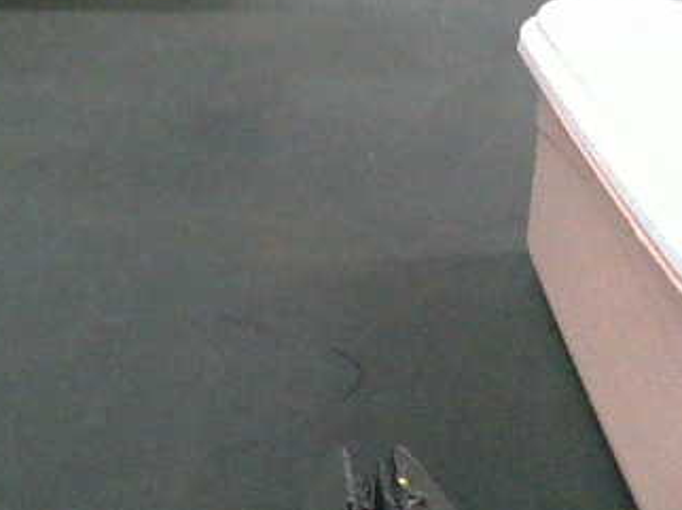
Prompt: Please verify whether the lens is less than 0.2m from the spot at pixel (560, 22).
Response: no

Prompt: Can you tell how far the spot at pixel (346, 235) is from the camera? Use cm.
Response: I'd estimate 56.8cm.

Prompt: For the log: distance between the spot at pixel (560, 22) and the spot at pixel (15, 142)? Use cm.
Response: My estimate is 45.0cm.

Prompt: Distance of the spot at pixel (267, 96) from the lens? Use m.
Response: 0.793m.

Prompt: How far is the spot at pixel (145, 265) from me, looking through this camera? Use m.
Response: The spot at pixel (145, 265) sits about 0.527m away.

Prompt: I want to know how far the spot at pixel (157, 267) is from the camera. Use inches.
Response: 20.7in or so.

